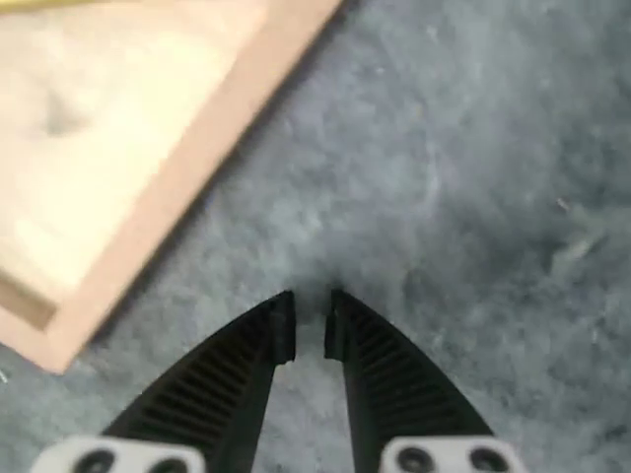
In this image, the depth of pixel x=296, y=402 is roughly 12.5cm.
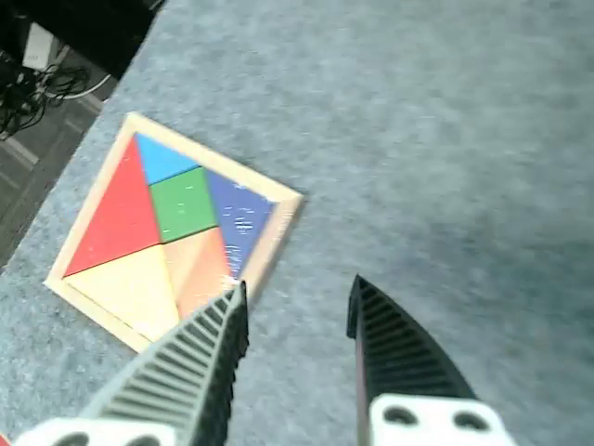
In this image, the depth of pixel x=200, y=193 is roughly 22.9cm.
